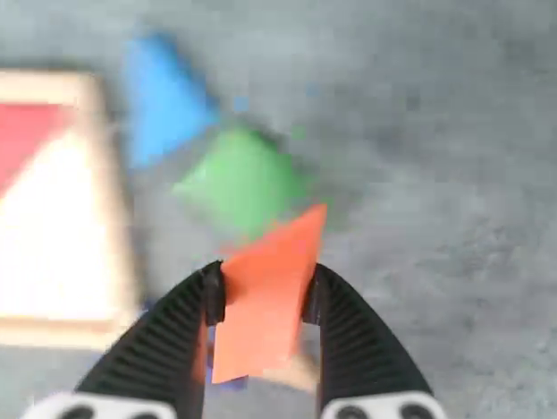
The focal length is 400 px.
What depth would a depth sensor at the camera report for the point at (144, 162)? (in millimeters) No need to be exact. 154 millimeters
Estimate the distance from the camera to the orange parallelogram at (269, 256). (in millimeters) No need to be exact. 118 millimeters
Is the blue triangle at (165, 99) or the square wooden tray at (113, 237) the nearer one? the blue triangle
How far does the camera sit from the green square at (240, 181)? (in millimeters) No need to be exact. 157 millimeters
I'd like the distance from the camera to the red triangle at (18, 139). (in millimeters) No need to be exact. 148 millimeters
